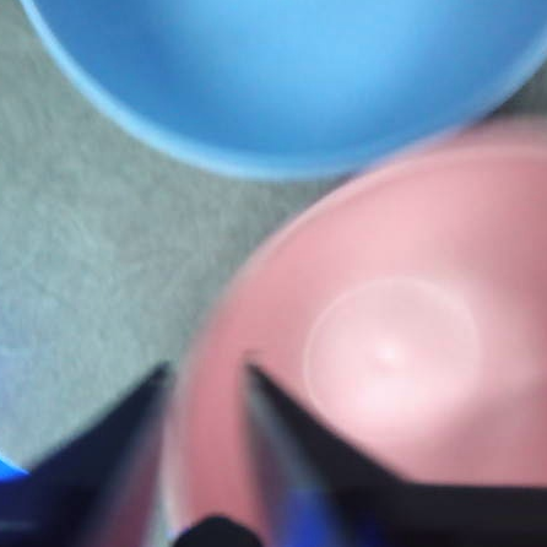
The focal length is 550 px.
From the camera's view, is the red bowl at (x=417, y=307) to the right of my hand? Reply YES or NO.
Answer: YES
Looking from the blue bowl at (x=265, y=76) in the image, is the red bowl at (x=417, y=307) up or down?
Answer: down
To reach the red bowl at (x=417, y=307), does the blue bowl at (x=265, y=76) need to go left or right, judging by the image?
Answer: right
